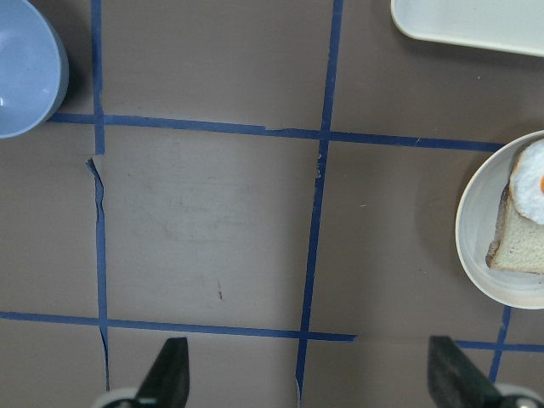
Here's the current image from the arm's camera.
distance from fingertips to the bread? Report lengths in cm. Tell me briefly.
The straight-line distance between the gripper tips and the bread is 37.1 centimeters.
